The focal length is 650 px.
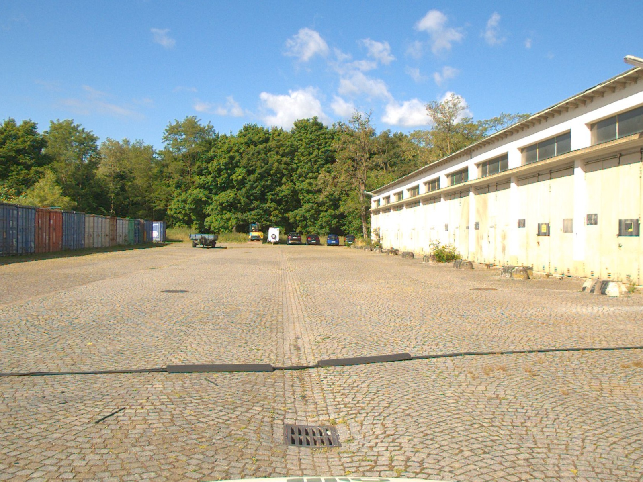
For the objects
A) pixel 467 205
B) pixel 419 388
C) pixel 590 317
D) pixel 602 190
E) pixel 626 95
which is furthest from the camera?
pixel 467 205

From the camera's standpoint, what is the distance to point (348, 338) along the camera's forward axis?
968cm

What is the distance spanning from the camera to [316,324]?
36.5 feet

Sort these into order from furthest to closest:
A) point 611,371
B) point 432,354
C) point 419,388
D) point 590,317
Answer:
point 590,317, point 432,354, point 611,371, point 419,388

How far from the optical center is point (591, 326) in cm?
1036

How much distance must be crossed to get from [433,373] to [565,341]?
2954 mm

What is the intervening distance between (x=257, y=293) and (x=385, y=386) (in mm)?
10330

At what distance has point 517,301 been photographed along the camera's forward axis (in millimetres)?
14051

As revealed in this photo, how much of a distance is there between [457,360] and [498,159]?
23385 mm

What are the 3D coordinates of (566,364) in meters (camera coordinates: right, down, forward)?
(2.80, 1.36, 7.53)

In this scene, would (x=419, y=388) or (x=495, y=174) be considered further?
(x=495, y=174)

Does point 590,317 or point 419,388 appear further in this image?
point 590,317

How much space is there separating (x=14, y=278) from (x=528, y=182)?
19269mm

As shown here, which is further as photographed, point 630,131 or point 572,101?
point 572,101

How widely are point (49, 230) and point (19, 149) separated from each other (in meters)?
43.5

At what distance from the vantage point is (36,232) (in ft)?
121

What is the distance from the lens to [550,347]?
28.3 ft

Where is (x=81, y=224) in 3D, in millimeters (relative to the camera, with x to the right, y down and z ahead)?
(-17122, -1116, 45814)

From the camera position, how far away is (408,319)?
11.6m

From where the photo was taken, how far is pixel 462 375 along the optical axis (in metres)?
7.12

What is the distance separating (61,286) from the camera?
17.6 meters

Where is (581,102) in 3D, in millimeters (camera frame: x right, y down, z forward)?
(8372, -4258, 21117)

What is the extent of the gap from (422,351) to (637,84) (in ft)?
43.3
